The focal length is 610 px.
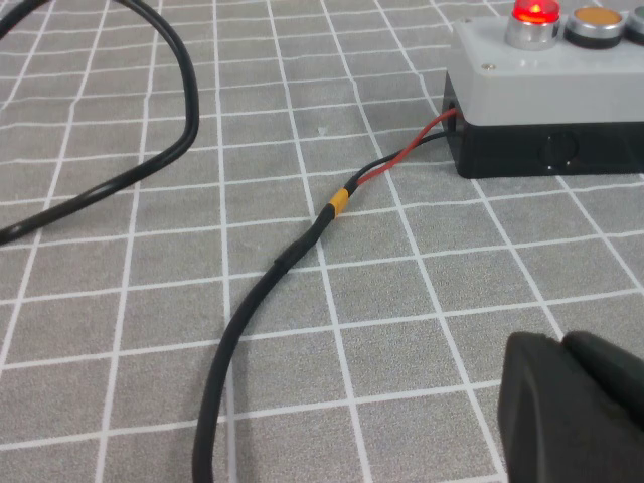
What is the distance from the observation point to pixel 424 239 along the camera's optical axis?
32.0 centimetres

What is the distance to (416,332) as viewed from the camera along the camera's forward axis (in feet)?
0.90

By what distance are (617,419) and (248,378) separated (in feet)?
0.62

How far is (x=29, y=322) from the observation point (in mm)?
285

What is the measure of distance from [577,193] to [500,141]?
0.05 metres

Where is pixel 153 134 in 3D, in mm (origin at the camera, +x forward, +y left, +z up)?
(403, 107, 76)

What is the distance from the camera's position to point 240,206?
0.34 m

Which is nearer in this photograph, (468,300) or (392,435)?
(392,435)

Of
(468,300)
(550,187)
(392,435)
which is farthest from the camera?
(550,187)

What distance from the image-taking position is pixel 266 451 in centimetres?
23.3

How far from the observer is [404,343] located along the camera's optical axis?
10.60 inches

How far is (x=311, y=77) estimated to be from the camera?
17.83 inches

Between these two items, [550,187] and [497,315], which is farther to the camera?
[550,187]

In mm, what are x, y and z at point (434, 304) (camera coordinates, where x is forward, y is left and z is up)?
(286, -56, -26)

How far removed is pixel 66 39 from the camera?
0.51 m

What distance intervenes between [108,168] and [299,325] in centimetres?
17.5

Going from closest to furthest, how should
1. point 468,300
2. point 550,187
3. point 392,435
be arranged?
point 392,435
point 468,300
point 550,187

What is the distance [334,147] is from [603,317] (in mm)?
186

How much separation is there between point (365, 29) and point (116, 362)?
362 mm

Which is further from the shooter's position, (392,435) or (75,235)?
(75,235)

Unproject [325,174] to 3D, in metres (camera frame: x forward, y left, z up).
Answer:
(0.364, -0.006, 0.045)

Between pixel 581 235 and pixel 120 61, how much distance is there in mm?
360

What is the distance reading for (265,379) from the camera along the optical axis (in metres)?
0.26
